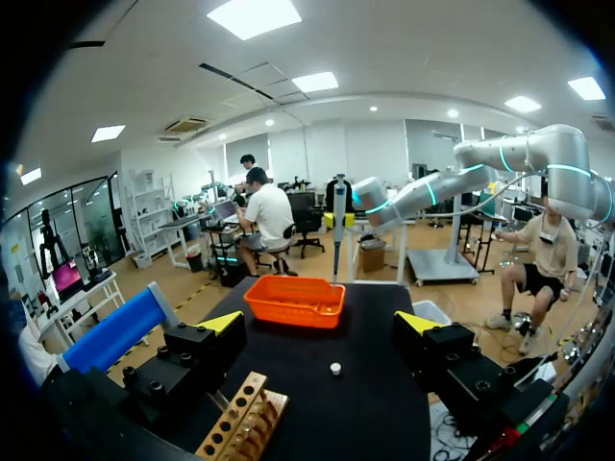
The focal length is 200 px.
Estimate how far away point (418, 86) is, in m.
2.343
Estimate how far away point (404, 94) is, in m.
2.678
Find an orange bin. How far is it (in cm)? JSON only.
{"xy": [306, 311], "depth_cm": 53.1}
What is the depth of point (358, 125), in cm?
451.1
